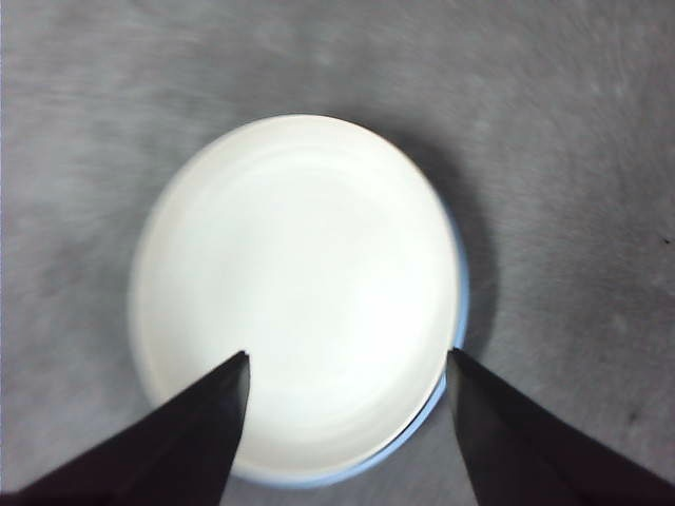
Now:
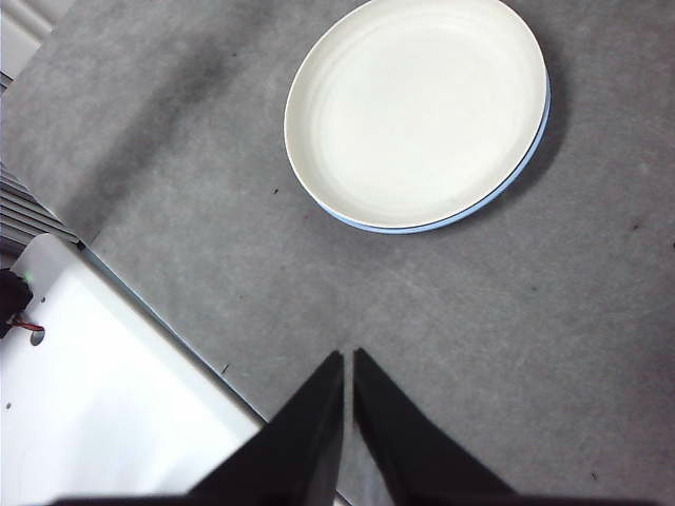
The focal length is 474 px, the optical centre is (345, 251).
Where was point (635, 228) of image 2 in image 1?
[632, 419]
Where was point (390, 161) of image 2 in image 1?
[288, 357]
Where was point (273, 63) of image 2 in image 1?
[129, 233]
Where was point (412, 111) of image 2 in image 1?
[300, 279]
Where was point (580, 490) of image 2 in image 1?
out of view
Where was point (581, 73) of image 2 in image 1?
[496, 190]
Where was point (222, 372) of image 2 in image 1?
out of view
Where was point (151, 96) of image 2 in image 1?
[3, 298]
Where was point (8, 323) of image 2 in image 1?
out of view
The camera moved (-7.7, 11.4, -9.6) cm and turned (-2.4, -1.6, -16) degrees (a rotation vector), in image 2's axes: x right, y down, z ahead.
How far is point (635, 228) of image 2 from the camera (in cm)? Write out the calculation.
Match in image 1: (632, 419)
Lens distortion: small
Corrected for the turn = (632, 419) rotated by (2.4, 1.6, 16) degrees = (590, 473)
Disparity in y = 473 - 228 = 245 px
Pixels from centre = 473 - 251 = 222 px
Depth = (focal length * move down - pixels from centre * move ahead) / disparity = (474 * 11.4 - 222 * (-9.6)) / 245 = (5403.6 - (-2131.2)) / 245 = 7534.8 / 245 = 30.8 cm
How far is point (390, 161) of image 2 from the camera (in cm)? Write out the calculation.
Match in image 1: (288, 357)
Lens distortion: small
Corrected for the turn = (288, 357) rotated by (2.4, 1.6, 16) degrees = (278, 319)
Disparity in y = 319 - 161 = 158 px
Pixels from centre = 319 - 251 = 68 px
Depth = (focal length * move down - pixels from centre * move ahead) / disparity = (474 * 11.4 - 68 * (-9.6)) / 158 = (5403.6 - (-652.8)) / 158 = 6056.4 / 158 = 38.3 cm
